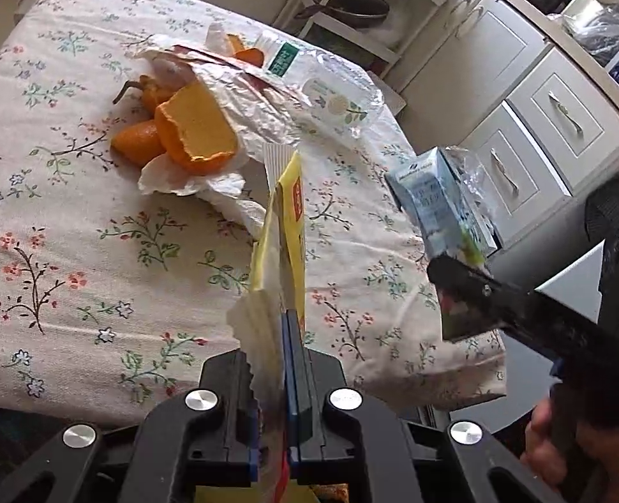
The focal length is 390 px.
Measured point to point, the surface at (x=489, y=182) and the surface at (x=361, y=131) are 60.6 cm apart.
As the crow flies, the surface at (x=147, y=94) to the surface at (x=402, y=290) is 25.9 cm.
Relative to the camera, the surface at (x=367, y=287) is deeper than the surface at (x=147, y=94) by 4.9 cm.
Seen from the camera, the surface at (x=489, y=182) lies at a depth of 91.7 cm.
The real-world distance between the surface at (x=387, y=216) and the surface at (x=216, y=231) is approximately 19.2 cm.
